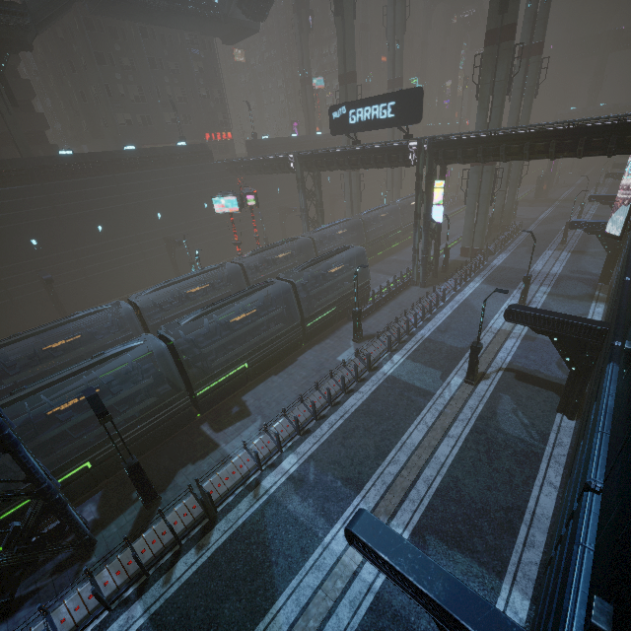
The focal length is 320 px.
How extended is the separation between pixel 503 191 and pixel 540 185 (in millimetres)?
23072

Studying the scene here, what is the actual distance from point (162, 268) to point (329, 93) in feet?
189

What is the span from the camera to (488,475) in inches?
498

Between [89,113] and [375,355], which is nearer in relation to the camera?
[375,355]

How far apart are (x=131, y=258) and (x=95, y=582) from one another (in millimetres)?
31601

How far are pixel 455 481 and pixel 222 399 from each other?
12361 mm

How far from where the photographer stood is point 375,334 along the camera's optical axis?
22.7m

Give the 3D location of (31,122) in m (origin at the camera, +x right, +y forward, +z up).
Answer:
(-30.62, 33.97, 20.75)

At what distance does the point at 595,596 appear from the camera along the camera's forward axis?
137 inches

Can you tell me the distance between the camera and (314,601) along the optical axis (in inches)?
381

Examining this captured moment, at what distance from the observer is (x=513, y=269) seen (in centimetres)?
3033

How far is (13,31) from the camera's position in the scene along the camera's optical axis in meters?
25.9

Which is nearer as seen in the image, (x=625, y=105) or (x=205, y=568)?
(x=205, y=568)

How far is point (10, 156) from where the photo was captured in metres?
33.4

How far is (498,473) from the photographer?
1268 centimetres

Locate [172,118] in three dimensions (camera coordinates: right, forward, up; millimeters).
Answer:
(-19665, 43250, 26964)

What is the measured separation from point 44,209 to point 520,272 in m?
44.0

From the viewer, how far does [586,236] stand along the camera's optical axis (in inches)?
1442

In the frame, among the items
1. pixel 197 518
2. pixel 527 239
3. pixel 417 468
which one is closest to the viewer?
pixel 197 518

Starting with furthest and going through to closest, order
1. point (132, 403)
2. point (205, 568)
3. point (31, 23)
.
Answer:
point (31, 23), point (132, 403), point (205, 568)

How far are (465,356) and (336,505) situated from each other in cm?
1212

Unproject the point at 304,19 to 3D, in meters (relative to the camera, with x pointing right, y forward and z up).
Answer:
(-1.67, 46.56, 43.73)

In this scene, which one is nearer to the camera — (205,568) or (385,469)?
(205,568)
